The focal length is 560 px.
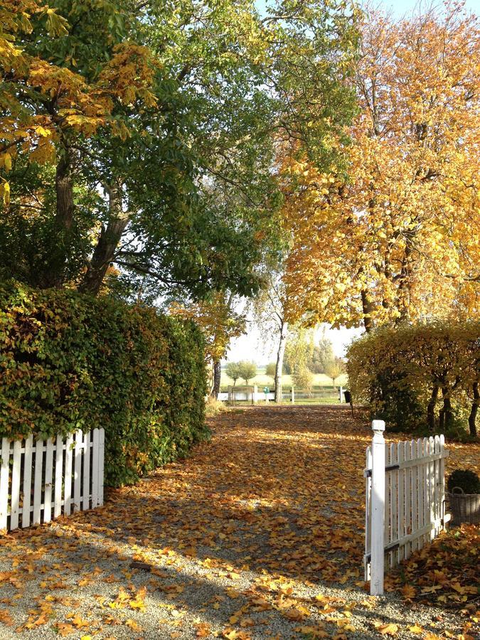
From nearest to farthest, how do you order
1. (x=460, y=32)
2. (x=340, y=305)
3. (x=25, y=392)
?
(x=25, y=392)
(x=340, y=305)
(x=460, y=32)

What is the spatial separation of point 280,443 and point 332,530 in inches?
275

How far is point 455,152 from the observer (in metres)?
18.8

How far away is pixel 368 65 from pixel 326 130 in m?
8.28

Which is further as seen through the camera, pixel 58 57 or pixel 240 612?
pixel 58 57

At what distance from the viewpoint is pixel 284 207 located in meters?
19.7

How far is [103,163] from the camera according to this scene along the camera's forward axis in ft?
37.0

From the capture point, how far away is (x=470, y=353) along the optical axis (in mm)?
13320

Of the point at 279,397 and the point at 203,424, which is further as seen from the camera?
the point at 279,397

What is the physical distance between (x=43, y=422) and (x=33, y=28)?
6094mm

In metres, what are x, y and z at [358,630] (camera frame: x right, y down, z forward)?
(0.80, 2.10, 3.79)

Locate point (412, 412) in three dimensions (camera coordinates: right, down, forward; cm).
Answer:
(466, 249, 1512)

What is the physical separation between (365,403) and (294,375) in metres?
28.5

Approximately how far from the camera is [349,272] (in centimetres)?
1817

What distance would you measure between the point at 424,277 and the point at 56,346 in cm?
1413

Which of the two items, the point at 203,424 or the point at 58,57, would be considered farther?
the point at 203,424

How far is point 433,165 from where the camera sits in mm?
18531

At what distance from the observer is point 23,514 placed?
6477 mm

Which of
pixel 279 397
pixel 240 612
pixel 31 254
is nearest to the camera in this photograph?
pixel 240 612

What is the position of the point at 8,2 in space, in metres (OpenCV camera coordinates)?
(-2.78, -3.81, 6.70)

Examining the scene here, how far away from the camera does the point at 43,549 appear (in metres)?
5.67

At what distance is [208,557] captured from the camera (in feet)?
17.9

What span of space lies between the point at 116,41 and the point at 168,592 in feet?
25.9
